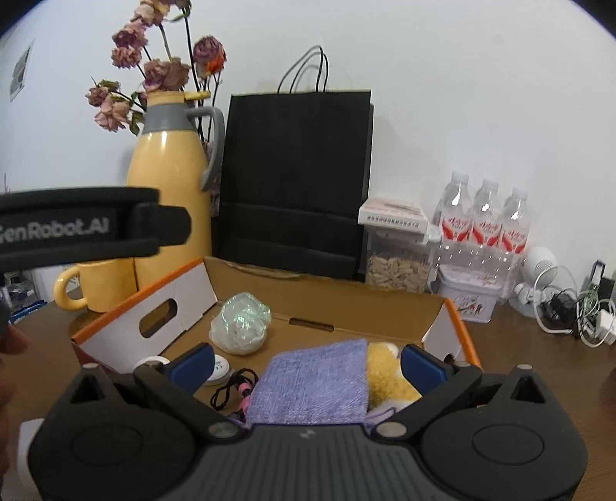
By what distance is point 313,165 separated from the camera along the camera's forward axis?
0.43 metres

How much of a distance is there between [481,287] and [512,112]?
1.167ft

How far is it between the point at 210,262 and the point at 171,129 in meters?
0.21

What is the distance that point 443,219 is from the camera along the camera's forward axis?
0.46m

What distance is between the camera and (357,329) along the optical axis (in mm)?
362

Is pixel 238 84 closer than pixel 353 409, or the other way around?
pixel 353 409

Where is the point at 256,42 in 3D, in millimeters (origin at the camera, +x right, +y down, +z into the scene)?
(-112, -510, 458)

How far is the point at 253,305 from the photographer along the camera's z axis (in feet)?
0.97

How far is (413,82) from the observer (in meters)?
0.42

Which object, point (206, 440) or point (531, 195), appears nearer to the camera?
point (206, 440)

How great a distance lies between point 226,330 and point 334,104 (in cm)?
35.6

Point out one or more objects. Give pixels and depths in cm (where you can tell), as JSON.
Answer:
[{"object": "lavender knitted cloth", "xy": [312, 384], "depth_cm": 21.6}, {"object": "white round cap", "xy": [220, 368]}, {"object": "yellow plush toy", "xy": [387, 380], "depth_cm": 21.3}, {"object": "yellow mug", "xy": [96, 285], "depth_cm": 33.2}, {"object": "black paper bag", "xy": [297, 181], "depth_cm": 44.6}, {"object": "plastic ball", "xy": [241, 324], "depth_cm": 28.0}]

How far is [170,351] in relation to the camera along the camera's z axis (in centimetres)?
29.3

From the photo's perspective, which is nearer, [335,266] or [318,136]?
[318,136]

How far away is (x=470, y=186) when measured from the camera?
1.509 feet

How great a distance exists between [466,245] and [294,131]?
355 mm

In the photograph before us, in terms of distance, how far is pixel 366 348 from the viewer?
0.25 meters

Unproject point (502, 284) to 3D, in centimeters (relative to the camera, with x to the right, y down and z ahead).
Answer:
(37.5, 1.4, 46.4)
